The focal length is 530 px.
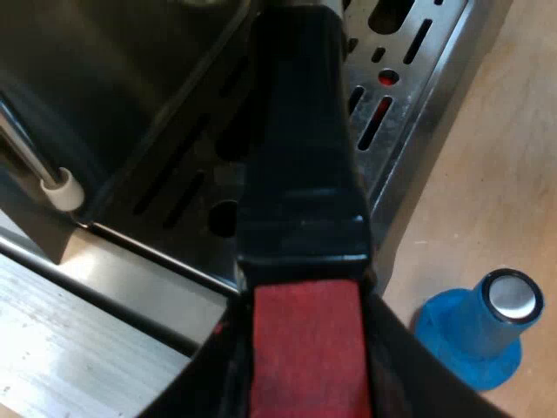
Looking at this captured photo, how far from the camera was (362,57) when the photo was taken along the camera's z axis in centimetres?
28.4

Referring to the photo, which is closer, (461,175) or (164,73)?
(164,73)

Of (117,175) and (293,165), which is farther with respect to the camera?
(117,175)

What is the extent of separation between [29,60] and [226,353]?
0.134 meters

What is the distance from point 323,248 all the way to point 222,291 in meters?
0.133

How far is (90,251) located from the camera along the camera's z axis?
9.22 inches

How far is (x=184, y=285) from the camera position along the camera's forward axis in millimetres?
225

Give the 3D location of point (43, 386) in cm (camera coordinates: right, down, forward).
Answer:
(-9.5, 6.5, 21.0)

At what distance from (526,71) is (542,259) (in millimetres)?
139

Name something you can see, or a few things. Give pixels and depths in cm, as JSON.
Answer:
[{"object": "blue tamper", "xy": [483, 331], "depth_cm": 22.0}, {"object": "drip tray", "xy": [409, 78], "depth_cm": 27.8}]

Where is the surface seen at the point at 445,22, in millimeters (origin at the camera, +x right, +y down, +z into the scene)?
(89, -112, 296)

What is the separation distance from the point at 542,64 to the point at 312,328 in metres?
0.339

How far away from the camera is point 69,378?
21.1 cm

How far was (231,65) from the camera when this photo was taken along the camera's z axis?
283 mm

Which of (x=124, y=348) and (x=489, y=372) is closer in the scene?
(x=124, y=348)

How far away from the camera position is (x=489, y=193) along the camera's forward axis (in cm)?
31.1

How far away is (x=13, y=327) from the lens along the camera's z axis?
0.222 m

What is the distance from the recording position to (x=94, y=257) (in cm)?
23.3
